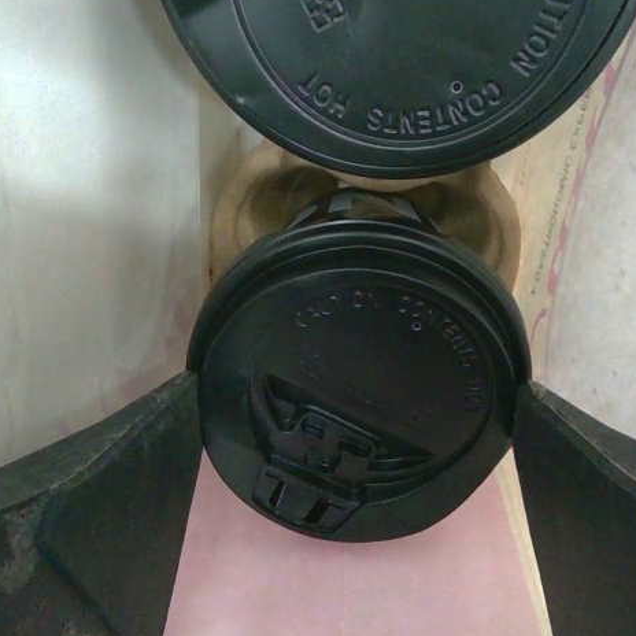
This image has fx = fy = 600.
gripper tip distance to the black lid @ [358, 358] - 1.3 centimeters
